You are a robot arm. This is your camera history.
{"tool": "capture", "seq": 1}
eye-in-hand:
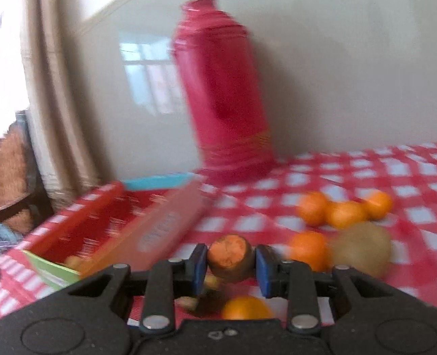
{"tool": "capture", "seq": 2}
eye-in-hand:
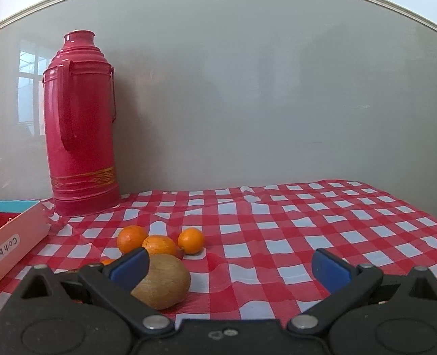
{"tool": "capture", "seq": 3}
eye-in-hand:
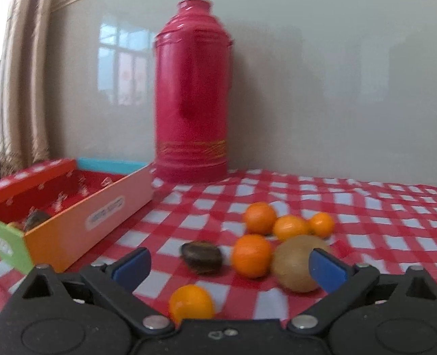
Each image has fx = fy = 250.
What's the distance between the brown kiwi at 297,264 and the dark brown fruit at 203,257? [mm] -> 81
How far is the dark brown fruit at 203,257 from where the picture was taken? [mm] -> 211
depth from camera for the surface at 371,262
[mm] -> 213
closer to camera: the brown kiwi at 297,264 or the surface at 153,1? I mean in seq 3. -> brown kiwi at 297,264
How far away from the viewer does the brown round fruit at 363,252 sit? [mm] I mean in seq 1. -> 156
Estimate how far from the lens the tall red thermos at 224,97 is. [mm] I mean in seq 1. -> 398
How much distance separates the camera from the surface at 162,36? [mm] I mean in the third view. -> 403
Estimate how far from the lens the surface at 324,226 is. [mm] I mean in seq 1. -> 259
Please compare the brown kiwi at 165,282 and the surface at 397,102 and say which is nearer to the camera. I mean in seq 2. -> brown kiwi at 165,282
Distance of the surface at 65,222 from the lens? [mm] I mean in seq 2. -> 384
